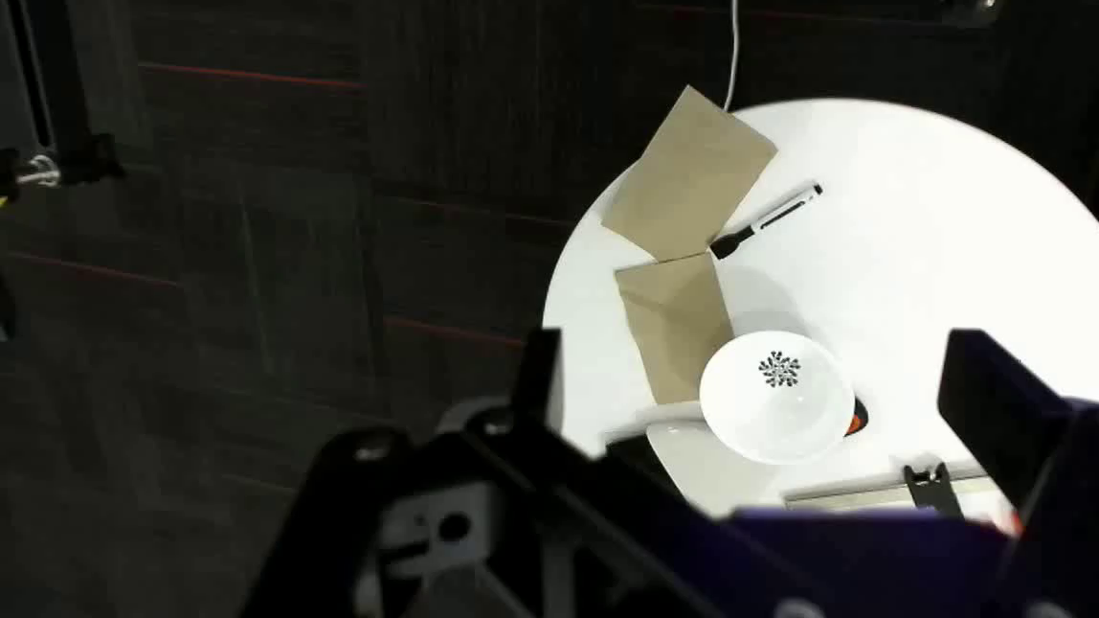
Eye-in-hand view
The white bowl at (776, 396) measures 14.0 cm across.
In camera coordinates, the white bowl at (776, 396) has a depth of 72.7 cm.
